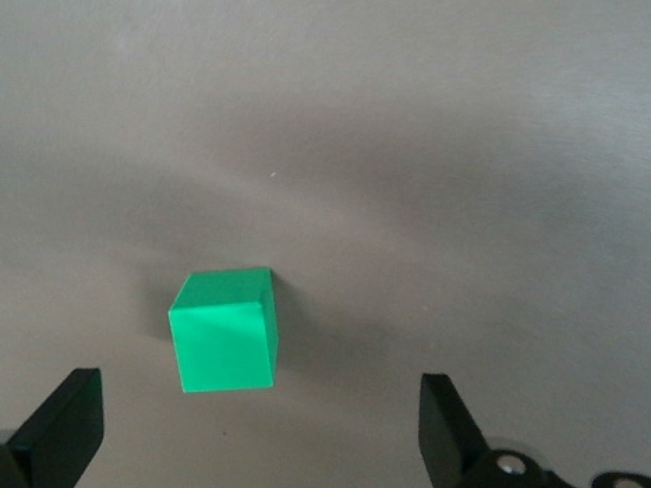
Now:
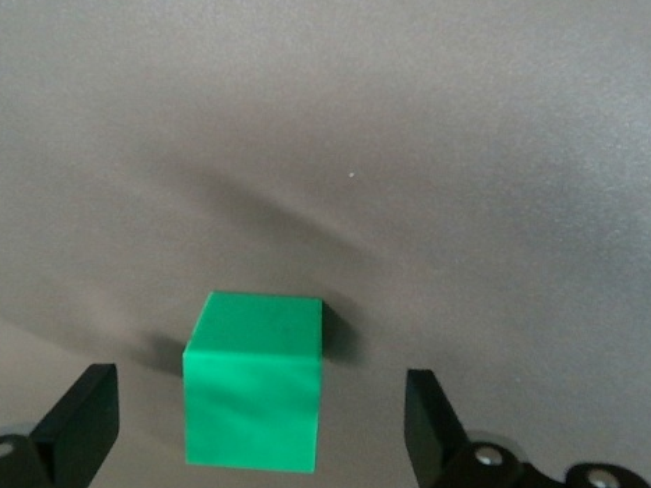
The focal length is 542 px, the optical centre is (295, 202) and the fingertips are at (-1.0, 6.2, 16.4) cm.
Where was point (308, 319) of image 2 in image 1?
[257, 282]
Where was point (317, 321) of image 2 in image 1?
[266, 282]
